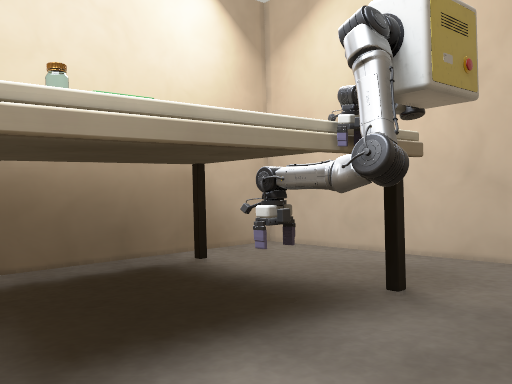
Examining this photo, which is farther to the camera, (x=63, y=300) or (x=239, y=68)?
(x=239, y=68)

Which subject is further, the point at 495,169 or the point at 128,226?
the point at 128,226

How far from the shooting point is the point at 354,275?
256.8 cm

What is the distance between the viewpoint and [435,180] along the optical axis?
3.146m

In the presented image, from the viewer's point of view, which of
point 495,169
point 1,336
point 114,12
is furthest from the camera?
point 114,12

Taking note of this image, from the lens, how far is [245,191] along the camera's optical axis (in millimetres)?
4194

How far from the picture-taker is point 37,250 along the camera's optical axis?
3013 millimetres

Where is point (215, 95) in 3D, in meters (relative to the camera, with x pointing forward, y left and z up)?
(3.985, 0.348, 0.829)

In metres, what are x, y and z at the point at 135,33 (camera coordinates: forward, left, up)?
(3.495, 0.908, 1.195)

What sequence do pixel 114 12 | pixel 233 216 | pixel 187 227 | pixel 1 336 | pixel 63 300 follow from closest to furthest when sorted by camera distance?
1. pixel 1 336
2. pixel 63 300
3. pixel 114 12
4. pixel 187 227
5. pixel 233 216

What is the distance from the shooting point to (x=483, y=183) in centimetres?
291.0

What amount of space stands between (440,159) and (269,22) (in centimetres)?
213.6

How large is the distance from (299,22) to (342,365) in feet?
11.134

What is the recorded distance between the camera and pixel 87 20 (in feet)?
10.672

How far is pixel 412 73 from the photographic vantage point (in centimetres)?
119.2

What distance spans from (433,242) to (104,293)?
7.071ft

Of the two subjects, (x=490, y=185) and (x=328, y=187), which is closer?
(x=328, y=187)

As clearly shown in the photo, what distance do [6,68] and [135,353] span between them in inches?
90.37

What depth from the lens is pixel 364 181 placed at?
1051 mm

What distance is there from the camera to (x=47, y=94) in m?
1.056

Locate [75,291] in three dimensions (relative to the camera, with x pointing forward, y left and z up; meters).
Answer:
(2.337, 0.910, -0.502)

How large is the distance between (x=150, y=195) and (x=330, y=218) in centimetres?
146.5

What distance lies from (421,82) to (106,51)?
273.5 cm
